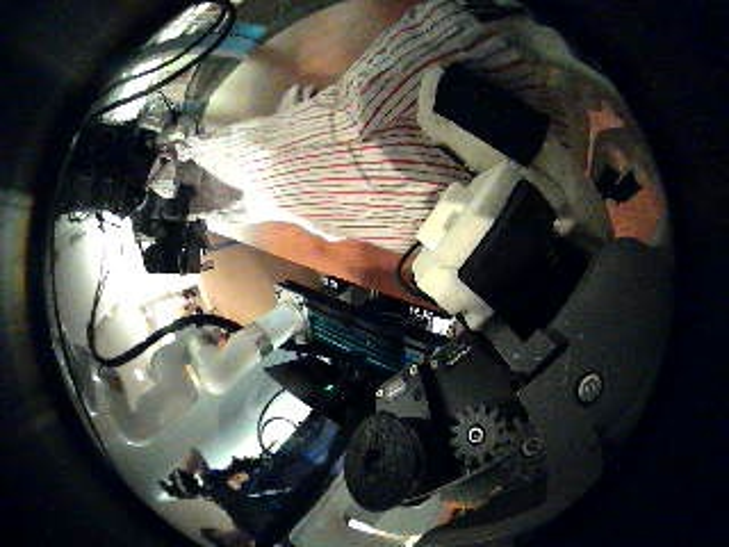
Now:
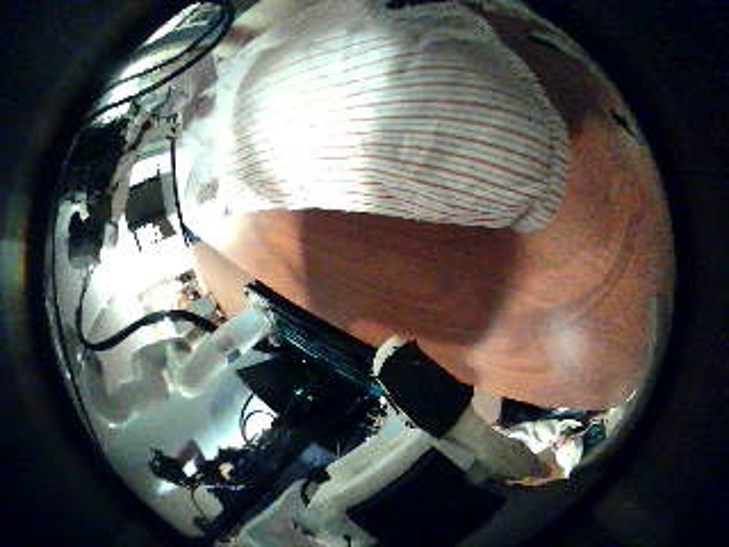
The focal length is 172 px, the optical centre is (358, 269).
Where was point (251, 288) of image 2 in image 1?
[284, 286]
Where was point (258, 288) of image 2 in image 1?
[291, 286]
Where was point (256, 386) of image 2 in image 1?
[287, 382]
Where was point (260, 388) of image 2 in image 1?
[293, 383]
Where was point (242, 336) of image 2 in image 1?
[275, 330]
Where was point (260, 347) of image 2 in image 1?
[288, 346]
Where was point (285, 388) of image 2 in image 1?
[316, 383]
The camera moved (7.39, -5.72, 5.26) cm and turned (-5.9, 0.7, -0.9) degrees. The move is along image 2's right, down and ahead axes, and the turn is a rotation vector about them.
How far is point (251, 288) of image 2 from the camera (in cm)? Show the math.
Same point in image 1: (284, 286)
Lens distortion: too large to triangulate
Depth by eye ≈ 44.4 cm
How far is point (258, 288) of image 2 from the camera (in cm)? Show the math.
Same point in image 1: (291, 286)
Lens distortion: too large to triangulate
Depth by eye ≈ 44.7 cm
